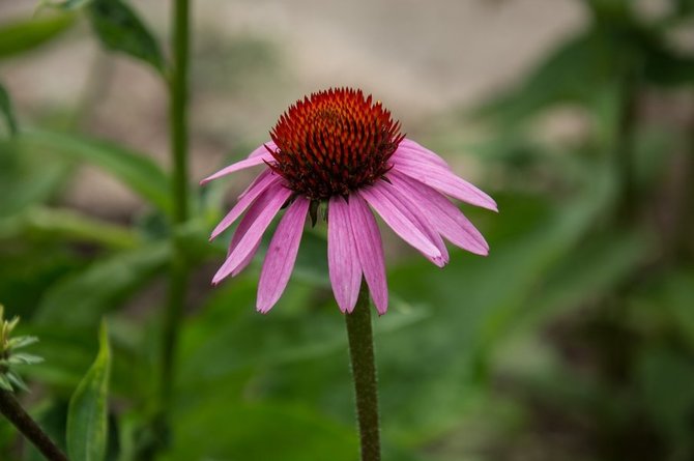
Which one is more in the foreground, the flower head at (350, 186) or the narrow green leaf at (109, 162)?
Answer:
flower head
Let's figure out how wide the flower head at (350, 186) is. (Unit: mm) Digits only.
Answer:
71
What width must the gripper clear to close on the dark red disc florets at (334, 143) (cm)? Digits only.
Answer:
4
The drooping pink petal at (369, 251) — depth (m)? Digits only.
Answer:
0.38
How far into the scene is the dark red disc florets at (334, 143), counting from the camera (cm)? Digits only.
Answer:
42
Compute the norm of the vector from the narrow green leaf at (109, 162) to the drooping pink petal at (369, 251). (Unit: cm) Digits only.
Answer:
23
